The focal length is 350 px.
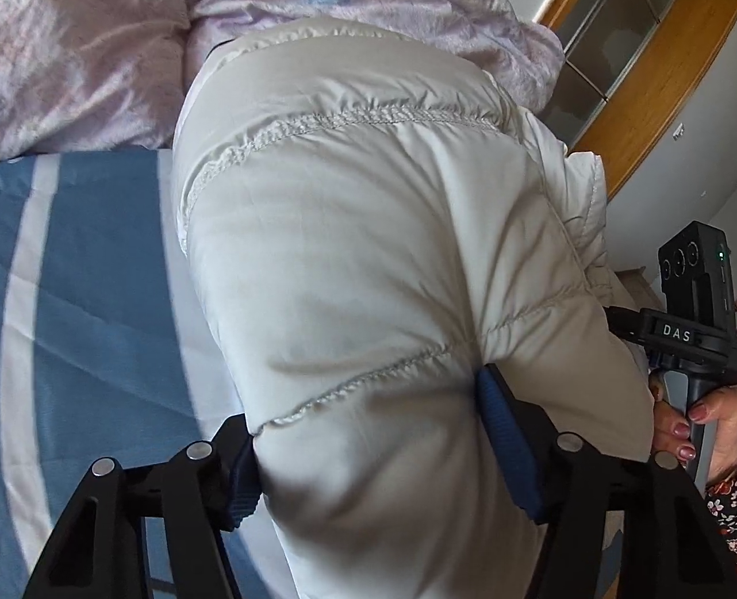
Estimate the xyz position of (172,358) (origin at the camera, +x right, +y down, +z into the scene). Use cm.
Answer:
(-11.7, 3.6, 18.6)

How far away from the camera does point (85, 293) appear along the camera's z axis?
180 mm

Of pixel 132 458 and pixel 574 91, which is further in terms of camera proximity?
pixel 574 91

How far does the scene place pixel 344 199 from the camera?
111 millimetres

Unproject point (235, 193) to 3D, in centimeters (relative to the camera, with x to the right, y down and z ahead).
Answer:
(-4.7, -3.7, 11.4)

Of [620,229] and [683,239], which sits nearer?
[683,239]

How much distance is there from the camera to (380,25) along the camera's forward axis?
29.5cm

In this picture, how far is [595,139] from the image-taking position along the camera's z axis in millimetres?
1216

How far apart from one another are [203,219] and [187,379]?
0.358ft

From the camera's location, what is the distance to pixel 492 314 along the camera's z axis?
122 millimetres

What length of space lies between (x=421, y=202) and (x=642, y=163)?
1.607 meters

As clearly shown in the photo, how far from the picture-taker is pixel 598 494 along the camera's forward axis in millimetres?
56

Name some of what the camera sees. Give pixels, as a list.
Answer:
- crumpled lilac duvet (70, 38)
- puffy white jacket (364, 280)
- blue-and-white striped bedsheet (70, 315)

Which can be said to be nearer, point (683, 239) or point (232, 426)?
point (232, 426)

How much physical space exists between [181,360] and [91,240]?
126mm

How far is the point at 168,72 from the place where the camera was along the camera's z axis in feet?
0.801

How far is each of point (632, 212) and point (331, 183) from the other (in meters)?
1.951

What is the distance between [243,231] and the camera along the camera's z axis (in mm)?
109
